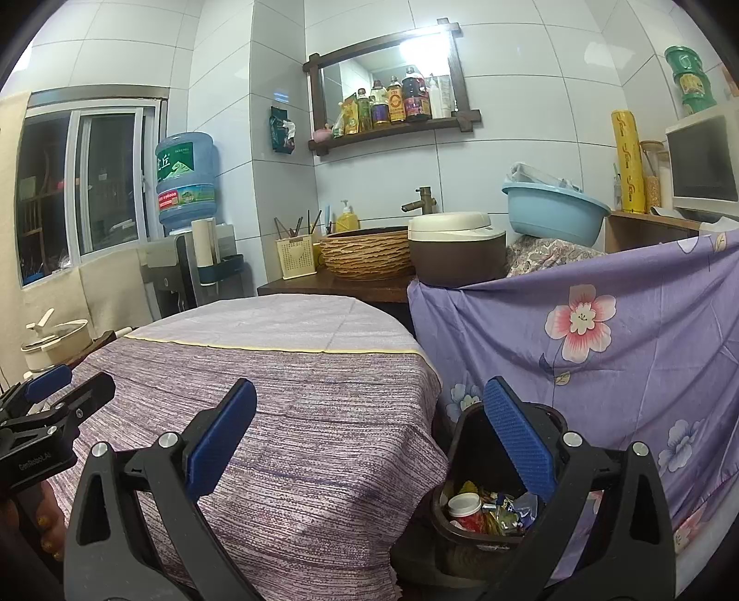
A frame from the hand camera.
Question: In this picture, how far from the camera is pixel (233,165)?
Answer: 95.2 centimetres.

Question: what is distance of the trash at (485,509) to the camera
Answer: 39.6 centimetres.

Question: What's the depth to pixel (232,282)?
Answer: 100.6 centimetres.

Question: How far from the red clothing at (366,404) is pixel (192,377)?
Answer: I'd need a view that shows the red clothing, and this one doesn't.

